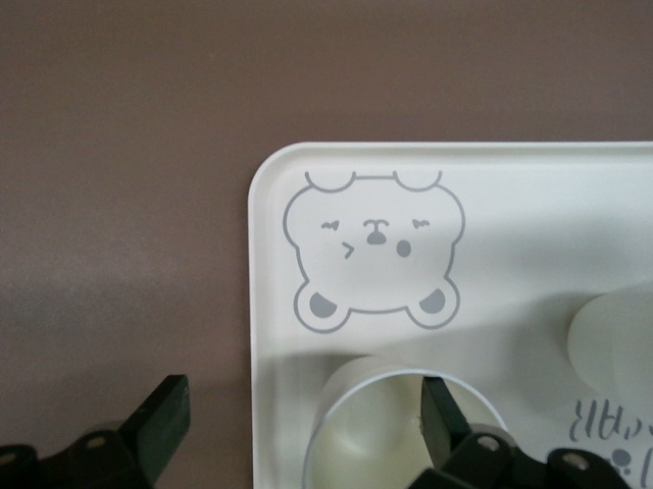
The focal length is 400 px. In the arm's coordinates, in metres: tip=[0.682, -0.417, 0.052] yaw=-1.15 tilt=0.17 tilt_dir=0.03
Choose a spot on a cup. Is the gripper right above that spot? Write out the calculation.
Cup: at (365, 443)
Spot straight below the gripper: (305, 369)
Error right in the image ~ 0.032 m
Error up in the image ~ -0.041 m
Image right, in the arm's axes = (cos(yaw), sin(yaw)) = (cos(-1.15), sin(-1.15)) = (0.408, -0.913)
Image up, in the arm's axes = (-sin(yaw), cos(yaw)) = (0.913, 0.408)
Move = error right * image right + error up * image up = 0.032 * (0.408, -0.913) + (-0.041) * (0.913, 0.408) = (-0.024, -0.046) m
Target = tip + move = (0.682, -0.417) + (-0.024, -0.046) = (0.658, -0.463) m
Length of the move = sqrt((-0.024)**2 + (-0.046)**2) = 0.052 m
Lined up (within 0.02 m)? 0.052 >= 0.02, so no
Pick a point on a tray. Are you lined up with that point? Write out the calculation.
Tray: at (447, 257)
Spot straight below the gripper: (305, 369)
Error right in the image ~ 0.081 m
Error up in the image ~ 0.061 m
Image right, in the arm's axes = (cos(yaw), sin(yaw)) = (cos(-1.15), sin(-1.15)) = (0.408, -0.913)
Image up, in the arm's axes = (-sin(yaw), cos(yaw)) = (0.913, 0.408)
Move = error right * image right + error up * image up = 0.081 * (0.408, -0.913) + 0.061 * (0.913, 0.408) = (0.089, -0.049) m
Target = tip + move = (0.682, -0.417) + (0.089, -0.049) = (0.771, -0.466) m
Length of the move = sqrt(0.089**2 + (-0.049)**2) = 0.102 m
Lined up (within 0.02 m)? 0.102 >= 0.02, so no
